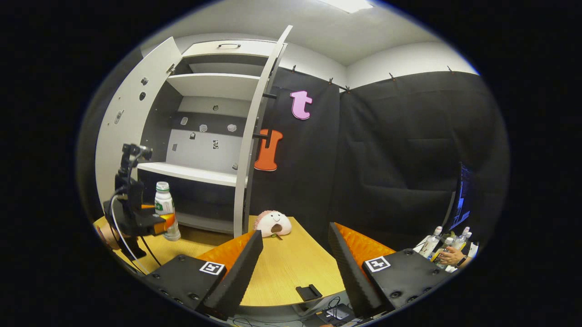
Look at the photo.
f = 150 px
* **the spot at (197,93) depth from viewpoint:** 57.8 cm
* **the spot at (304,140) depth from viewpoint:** 105.3 cm
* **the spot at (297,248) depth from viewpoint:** 63.0 cm
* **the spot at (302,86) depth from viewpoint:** 106.2 cm
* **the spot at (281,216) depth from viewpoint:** 73.3 cm
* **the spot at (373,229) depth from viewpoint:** 84.8 cm
